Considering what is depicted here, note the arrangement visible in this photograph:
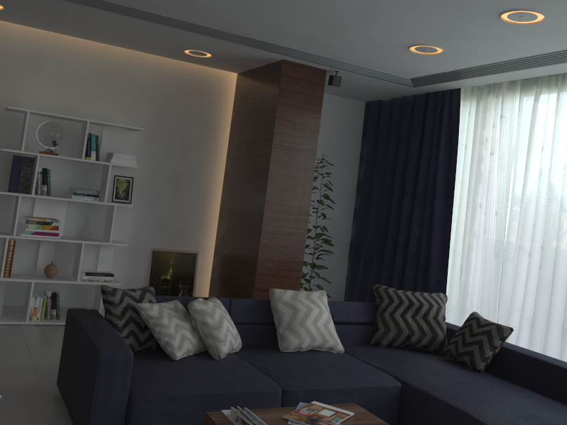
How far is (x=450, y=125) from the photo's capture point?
19.1 feet

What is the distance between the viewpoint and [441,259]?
576 cm

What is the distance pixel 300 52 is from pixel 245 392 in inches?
112

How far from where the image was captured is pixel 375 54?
4810mm

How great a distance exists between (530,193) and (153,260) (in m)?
3.56

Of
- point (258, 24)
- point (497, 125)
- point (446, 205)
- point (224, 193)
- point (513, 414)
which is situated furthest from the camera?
point (224, 193)

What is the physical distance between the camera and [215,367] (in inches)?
144

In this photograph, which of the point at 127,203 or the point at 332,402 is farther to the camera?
the point at 127,203

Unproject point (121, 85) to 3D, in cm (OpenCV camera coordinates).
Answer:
(-155, -122, 593)

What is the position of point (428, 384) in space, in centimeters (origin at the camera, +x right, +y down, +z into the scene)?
(88, 104, 382)

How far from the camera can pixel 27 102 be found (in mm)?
5574

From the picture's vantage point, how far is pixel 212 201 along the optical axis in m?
6.44

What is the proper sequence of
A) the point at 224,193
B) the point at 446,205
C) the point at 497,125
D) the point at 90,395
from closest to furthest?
1. the point at 90,395
2. the point at 497,125
3. the point at 446,205
4. the point at 224,193

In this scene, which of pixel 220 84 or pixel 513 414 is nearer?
pixel 513 414

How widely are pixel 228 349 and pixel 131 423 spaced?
0.88 meters

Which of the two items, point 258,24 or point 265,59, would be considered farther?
point 265,59

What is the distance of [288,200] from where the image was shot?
5526 millimetres

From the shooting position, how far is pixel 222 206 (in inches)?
248

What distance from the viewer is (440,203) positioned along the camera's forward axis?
5.82 metres

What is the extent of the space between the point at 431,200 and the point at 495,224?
0.78m

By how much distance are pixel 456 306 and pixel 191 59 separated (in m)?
3.41

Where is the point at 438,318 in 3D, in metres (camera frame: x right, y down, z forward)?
(1.17, 0.80, 4.71)

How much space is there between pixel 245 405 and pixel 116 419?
66 centimetres
